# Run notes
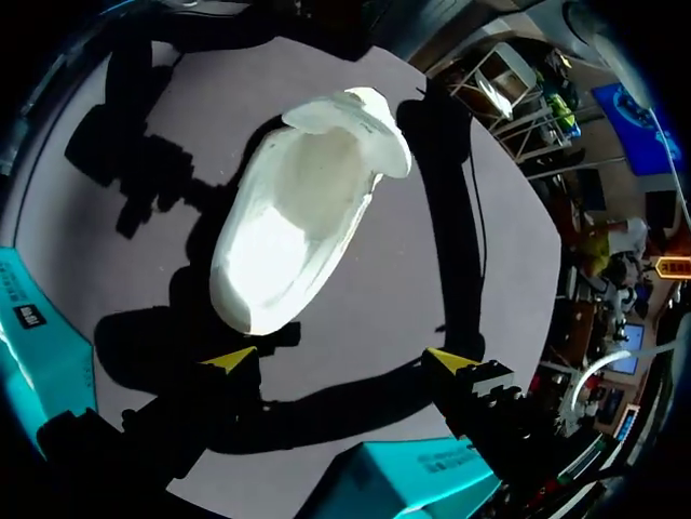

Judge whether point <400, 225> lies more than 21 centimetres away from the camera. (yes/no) yes
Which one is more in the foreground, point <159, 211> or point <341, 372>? point <159, 211>
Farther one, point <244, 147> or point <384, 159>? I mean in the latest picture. point <244, 147>
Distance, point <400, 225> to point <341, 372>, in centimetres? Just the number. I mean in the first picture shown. 19.8
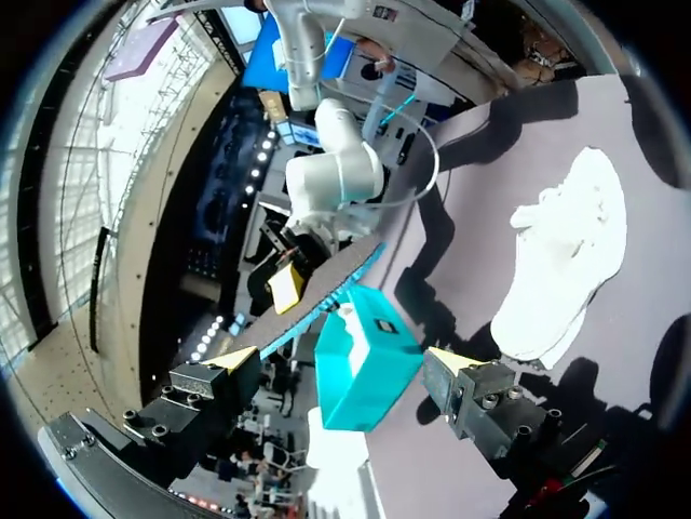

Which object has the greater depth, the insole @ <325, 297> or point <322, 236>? point <322, 236>
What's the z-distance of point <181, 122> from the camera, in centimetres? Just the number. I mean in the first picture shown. 18.7
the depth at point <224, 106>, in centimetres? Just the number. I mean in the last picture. 458.6
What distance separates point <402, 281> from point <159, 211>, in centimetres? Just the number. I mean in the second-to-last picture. 30.5
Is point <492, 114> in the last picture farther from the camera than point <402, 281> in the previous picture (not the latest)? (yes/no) yes
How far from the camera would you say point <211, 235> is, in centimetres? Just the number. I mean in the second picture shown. 554.8
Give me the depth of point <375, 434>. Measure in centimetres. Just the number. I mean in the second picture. 48.7
